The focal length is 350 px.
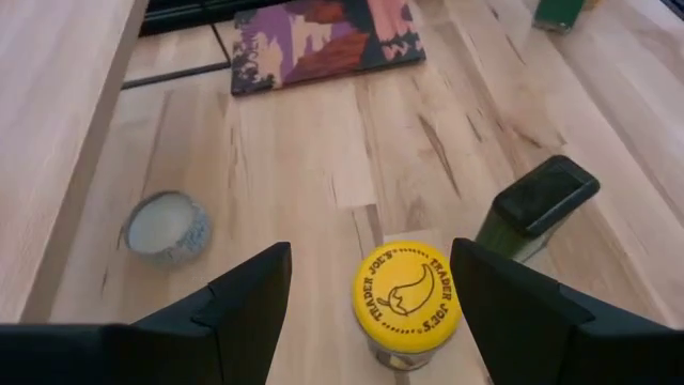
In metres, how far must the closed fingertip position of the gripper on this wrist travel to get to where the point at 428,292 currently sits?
0.05

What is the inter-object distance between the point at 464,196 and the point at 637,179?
5.53 inches

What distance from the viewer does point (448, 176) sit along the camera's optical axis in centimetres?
30.1

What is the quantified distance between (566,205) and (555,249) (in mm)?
86

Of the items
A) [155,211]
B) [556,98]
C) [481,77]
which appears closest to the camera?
[155,211]

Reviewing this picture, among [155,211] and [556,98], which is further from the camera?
[556,98]

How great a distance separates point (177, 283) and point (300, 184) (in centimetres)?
13.0

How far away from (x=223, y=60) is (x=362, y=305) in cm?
38.0

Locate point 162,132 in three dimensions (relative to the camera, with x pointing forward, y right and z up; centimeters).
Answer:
(36.9, -19.5, 6.9)

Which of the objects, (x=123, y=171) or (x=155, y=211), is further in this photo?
(x=123, y=171)

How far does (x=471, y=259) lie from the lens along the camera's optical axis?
0.10 m

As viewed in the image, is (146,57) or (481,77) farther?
(146,57)

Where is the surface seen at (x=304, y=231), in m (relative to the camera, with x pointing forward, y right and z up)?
(0.289, -0.034, -0.029)

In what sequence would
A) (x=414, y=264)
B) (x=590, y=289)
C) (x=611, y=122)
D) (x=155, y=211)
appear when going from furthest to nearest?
(x=611, y=122) → (x=155, y=211) → (x=590, y=289) → (x=414, y=264)

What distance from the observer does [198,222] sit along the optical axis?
27.1 cm

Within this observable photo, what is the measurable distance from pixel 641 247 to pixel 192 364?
314 millimetres

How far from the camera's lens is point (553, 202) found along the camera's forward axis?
0.19 meters

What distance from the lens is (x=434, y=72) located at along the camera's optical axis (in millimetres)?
370

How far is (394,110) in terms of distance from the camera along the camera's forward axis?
1.142ft

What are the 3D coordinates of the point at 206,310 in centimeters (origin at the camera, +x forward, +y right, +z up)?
(6.3, -2.5, -2.1)

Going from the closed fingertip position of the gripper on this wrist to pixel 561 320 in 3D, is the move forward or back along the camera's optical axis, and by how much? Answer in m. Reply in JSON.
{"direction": "back", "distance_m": 0.049}

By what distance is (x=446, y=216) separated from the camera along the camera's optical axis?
28.2cm

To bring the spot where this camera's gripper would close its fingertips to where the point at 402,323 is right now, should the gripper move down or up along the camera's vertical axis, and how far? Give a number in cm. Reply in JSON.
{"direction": "down", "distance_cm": 3.3}

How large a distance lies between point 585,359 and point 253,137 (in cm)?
33.4

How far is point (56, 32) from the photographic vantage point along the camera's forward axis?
0.719 ft

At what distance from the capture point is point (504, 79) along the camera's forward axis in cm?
35.4

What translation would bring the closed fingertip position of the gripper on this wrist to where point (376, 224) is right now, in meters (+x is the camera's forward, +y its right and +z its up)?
(0.176, 0.016, -0.004)
